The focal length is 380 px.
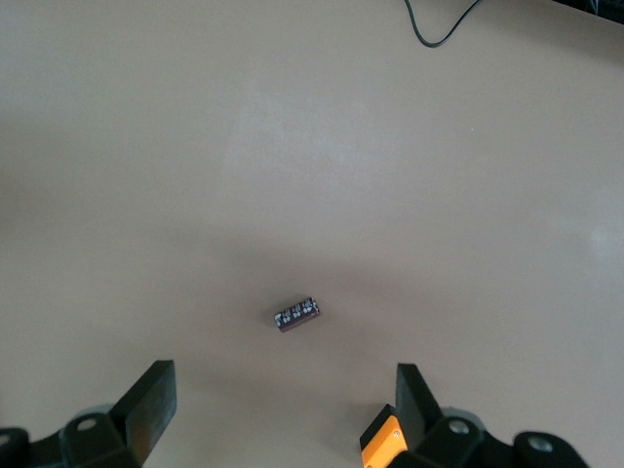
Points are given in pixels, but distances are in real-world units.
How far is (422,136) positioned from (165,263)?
1.381 feet

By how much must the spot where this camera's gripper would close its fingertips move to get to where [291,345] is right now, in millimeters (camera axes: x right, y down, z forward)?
(-25, 109, 413)

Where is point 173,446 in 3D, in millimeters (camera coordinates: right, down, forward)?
(-226, 337, 598)

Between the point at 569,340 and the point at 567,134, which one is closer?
the point at 567,134

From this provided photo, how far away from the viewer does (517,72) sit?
1.729 ft

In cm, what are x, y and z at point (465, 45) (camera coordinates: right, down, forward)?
(21.1, -26.6, 52.4)

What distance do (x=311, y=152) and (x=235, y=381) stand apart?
36.8cm

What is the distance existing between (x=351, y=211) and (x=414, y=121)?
0.156 meters

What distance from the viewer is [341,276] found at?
1.849 feet

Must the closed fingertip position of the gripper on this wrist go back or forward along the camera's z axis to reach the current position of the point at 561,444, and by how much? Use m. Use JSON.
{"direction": "back", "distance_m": 0.069}

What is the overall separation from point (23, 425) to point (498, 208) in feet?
2.654

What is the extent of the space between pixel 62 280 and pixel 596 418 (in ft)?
2.797

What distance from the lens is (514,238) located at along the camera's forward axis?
0.554 metres

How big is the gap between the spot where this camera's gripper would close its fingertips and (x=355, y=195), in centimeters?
40.9

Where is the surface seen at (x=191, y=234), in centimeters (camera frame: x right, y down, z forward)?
(-18.2, -0.2, 55.8)

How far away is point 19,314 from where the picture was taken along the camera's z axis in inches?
22.61

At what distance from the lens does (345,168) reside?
1.787 feet

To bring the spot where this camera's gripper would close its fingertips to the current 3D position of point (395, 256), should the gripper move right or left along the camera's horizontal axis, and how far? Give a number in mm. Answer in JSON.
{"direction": "right", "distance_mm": 130}

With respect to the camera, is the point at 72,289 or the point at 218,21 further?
the point at 72,289

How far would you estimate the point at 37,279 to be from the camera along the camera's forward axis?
22.36 inches

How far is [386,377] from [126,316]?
411mm

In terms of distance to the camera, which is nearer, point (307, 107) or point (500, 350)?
point (307, 107)

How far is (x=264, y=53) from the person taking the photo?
52.7 cm

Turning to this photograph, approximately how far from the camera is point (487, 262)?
1.834 ft

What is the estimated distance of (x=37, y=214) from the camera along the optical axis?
1.824 feet
